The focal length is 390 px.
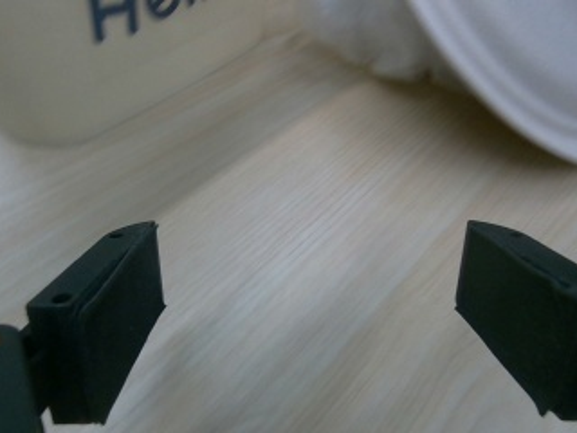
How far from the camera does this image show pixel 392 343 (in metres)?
0.128

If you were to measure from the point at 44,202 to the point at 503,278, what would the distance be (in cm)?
14.9

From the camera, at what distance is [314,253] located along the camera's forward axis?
14.4 centimetres

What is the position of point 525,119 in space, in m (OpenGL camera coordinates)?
(0.098, 0.040, -0.163)

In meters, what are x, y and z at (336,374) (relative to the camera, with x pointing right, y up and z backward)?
(0.015, -0.049, -0.121)

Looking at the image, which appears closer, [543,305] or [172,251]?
[543,305]

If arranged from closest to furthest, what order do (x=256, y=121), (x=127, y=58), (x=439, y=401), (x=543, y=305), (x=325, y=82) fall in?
1. (x=543, y=305)
2. (x=439, y=401)
3. (x=127, y=58)
4. (x=256, y=121)
5. (x=325, y=82)

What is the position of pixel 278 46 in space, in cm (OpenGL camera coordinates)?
(-0.5, 9.2, -21.1)

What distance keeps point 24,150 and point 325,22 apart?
0.510 feet

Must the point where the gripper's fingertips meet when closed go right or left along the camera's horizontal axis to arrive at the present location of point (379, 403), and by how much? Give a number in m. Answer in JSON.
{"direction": "right", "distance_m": 0.019}

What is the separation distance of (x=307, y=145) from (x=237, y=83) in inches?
1.95

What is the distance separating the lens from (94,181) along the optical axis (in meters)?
0.150

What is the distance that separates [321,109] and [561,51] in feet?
0.349

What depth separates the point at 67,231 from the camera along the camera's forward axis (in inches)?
5.39

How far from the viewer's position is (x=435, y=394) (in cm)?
12.1

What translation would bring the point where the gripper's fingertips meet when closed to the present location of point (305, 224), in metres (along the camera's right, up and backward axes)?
(-0.002, 0.003, -0.038)

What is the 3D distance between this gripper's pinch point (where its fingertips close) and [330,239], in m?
0.037

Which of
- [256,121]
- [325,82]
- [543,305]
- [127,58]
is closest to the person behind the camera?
[543,305]

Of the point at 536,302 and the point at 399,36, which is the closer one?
the point at 536,302

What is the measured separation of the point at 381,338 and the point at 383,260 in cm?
2.9

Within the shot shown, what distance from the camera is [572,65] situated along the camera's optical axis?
0.172 m

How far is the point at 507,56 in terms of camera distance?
0.160 metres

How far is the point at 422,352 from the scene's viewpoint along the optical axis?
0.420ft

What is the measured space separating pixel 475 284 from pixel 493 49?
0.119 metres

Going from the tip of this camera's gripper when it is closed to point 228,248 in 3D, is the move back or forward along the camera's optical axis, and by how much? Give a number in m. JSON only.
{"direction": "forward", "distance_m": 0.028}

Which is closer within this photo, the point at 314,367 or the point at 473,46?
the point at 314,367

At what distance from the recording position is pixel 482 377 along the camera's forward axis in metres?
0.125
